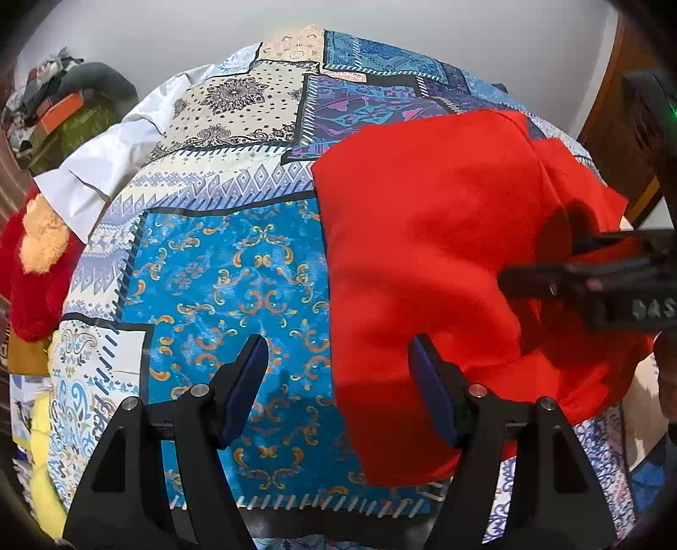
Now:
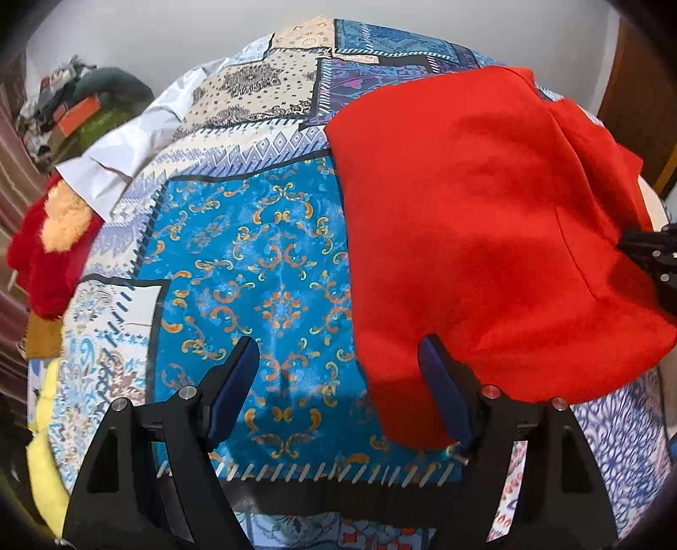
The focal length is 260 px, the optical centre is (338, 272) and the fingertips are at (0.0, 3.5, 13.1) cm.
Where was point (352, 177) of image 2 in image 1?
[336, 224]
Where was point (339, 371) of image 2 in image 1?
[319, 414]
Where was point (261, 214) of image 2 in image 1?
[241, 256]
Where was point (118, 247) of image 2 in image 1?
[98, 283]
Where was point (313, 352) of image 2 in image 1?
[294, 396]
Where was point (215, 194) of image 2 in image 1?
[194, 231]
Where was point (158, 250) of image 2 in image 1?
[140, 290]
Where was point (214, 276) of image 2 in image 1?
[197, 321]
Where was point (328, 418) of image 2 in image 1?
[310, 455]
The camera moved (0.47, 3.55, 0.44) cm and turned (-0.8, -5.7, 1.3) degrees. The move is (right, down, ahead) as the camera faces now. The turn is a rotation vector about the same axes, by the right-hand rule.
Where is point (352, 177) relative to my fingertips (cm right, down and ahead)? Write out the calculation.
In image 1: (336, 224)
Lens distortion: too large to triangulate
Depth by eye ≈ 16.4 cm
Right of the camera ≈ 0.9 cm
Down from the camera ≈ -6.3 cm
From the fingertips = (right, down, depth) - fingertips = (0.9, -6.3, 16.4) - (0.0, 3.5, 13.1) = (0.9, -9.8, 3.3) cm
Between the fingers? no
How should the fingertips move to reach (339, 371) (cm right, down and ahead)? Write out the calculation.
In image 1: (319, 414)
Lens distortion: too large to triangulate
Depth by eye ≈ 17.0 cm
Right of the camera ≈ 0.1 cm
Down from the camera ≈ 6.8 cm
From the fingertips = (right, down, depth) - fingertips = (0.1, 6.8, 17.0) - (0.0, 3.5, 13.1) = (0.1, 3.3, 3.9) cm
Between the fingers? no
